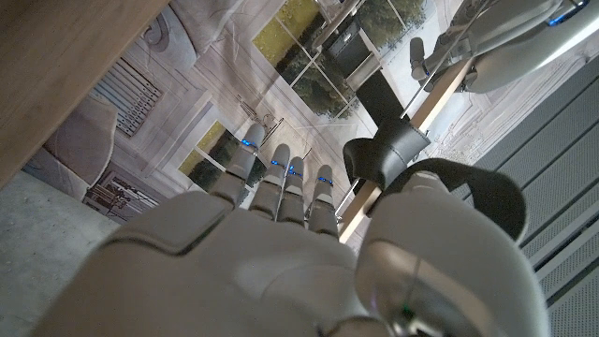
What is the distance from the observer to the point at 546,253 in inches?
36.38

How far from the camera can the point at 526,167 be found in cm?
118.4

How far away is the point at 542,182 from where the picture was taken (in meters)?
1.09

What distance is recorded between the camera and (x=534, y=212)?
1.04m

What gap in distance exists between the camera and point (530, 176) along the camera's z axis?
44.93 inches

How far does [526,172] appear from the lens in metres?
1.17
